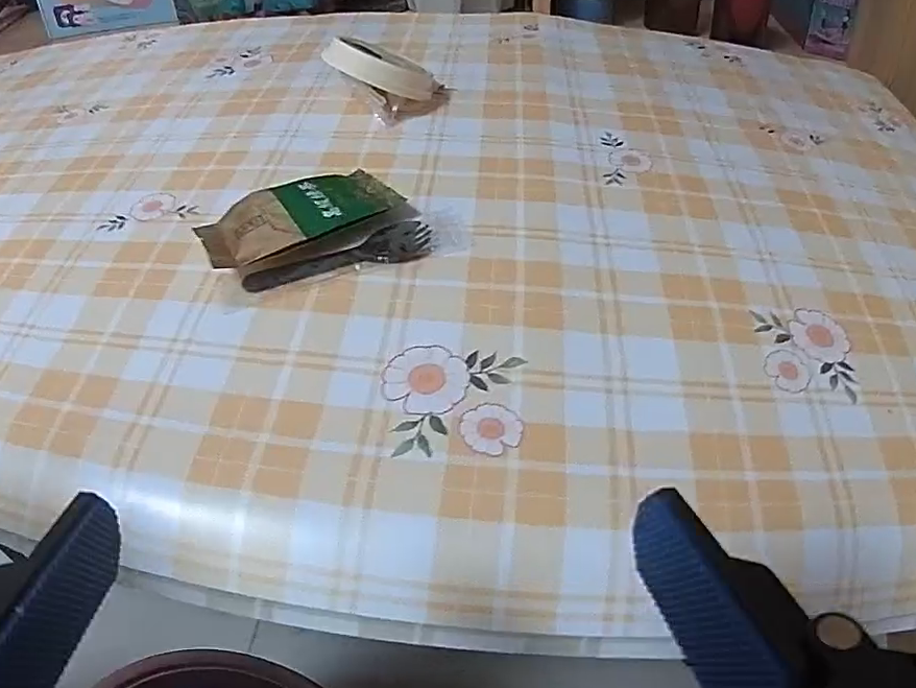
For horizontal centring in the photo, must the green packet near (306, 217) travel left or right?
Right.
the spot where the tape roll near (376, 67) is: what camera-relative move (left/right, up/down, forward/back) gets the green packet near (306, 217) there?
Right by 0.038 m, up by 0.120 m and forward by 0.078 m.
